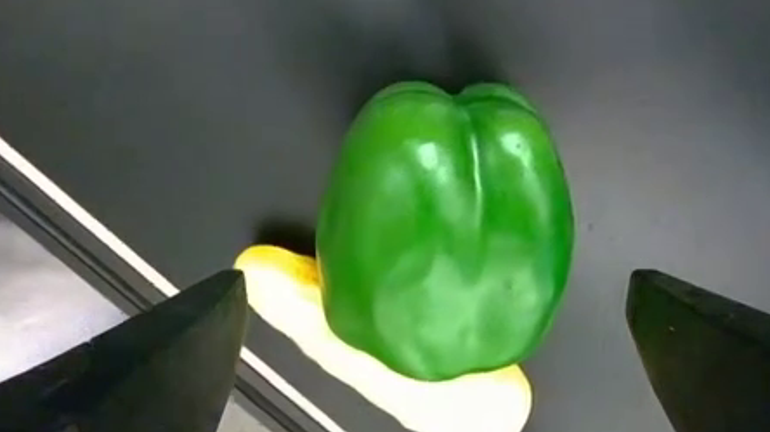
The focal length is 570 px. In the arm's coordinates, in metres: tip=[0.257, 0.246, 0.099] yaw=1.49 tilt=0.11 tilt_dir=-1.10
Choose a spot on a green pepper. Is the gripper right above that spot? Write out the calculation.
Green pepper: pixel (446, 229)
Where the gripper would land: (455, 226)
Error right in the image ≈ -0.002 m
Error up in the image ≈ -0.001 m
Image right, in the arm's axes = (cos(yaw), sin(yaw)) = (cos(1.49), sin(1.49)) = (0.081, 0.997)
Image up, in the arm's axes = (-sin(yaw), cos(yaw)) = (-0.997, 0.081)
Move = error right * image right + error up * image up = -0.002 * (0.081, 0.997) + (-0.001) * (-0.997, 0.081) = (0.001, -0.002) m
Goal = tip + move = (0.257, 0.246) + (0.001, -0.002) = (0.258, 0.244) m
Length of the move = sqrt(0.001^2 + (-0.002)^2) = 0.002 m
Lined up (within 0.02 m)? 0.002 < 0.02, so yes
